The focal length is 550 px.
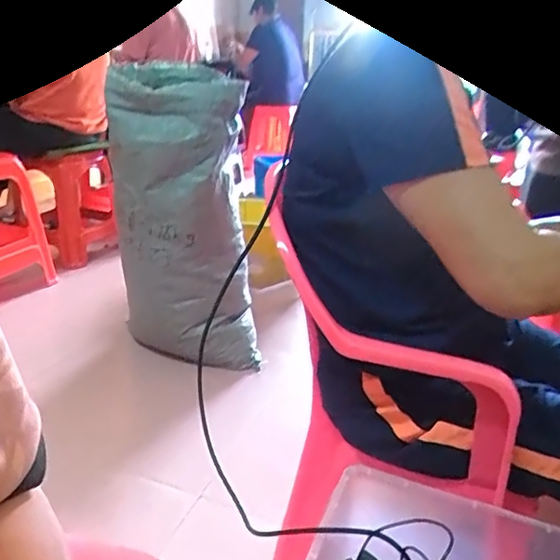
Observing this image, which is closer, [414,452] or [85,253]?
[414,452]

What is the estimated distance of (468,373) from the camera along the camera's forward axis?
0.64m

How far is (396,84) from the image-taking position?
66.8 cm

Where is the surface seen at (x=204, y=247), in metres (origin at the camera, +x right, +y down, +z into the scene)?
(-0.206, -0.087, 1.501)

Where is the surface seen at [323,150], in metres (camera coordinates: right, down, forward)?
(0.060, -0.180, 0.766)

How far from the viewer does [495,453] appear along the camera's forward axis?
0.69 meters

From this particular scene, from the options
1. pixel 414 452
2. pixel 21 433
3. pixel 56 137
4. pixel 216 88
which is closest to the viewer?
pixel 21 433

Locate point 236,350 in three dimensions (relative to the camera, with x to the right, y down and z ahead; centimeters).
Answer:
(-11.9, 19.3, 152.4)

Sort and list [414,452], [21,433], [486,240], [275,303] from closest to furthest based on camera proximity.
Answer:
[21,433]
[486,240]
[414,452]
[275,303]

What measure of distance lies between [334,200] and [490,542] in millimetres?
454

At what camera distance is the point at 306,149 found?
0.78 m

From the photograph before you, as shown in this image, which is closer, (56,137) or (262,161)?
(56,137)

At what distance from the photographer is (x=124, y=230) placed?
1.40 m

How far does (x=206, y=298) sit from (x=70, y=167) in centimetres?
104.4

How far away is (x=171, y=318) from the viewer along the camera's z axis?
1.57 m

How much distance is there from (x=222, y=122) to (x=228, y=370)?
0.67 m

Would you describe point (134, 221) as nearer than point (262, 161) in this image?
Yes

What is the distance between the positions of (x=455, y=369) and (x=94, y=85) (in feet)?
6.00

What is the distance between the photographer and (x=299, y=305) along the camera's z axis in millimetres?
1765

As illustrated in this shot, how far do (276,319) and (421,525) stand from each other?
1.16m

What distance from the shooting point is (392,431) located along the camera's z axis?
733mm

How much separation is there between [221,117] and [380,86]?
2.181ft

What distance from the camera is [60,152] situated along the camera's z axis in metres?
2.20
